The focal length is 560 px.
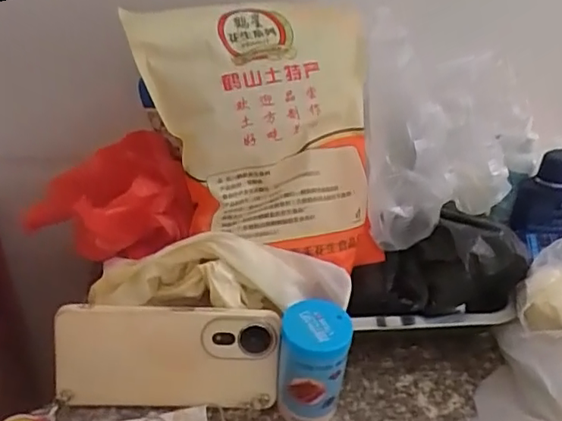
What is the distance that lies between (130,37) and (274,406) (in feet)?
0.996

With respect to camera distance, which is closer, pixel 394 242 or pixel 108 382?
pixel 108 382

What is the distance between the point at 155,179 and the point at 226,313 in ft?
0.453

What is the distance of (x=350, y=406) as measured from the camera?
1.460ft

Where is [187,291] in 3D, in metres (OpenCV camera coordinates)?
(-0.072, 0.062, 0.435)

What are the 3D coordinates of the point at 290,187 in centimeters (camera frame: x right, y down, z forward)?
(0.8, -1.9, 45.3)

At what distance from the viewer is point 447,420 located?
1.444ft

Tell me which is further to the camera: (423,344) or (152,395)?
(423,344)

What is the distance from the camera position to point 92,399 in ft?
1.391

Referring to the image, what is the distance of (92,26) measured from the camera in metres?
0.595

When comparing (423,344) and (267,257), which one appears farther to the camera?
(423,344)

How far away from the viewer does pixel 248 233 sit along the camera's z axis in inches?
17.96

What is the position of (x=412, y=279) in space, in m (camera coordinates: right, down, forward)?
(0.106, 0.056, 0.458)

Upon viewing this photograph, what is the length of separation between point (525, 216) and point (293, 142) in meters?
0.285

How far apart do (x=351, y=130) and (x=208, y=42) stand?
140 mm

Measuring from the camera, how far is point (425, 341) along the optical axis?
50.4 centimetres

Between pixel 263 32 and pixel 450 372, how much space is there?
0.327 metres

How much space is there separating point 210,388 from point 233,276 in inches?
3.38

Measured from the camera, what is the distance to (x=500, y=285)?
0.469 meters

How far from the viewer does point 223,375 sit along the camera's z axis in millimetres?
423

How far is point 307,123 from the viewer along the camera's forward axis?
46.5 cm
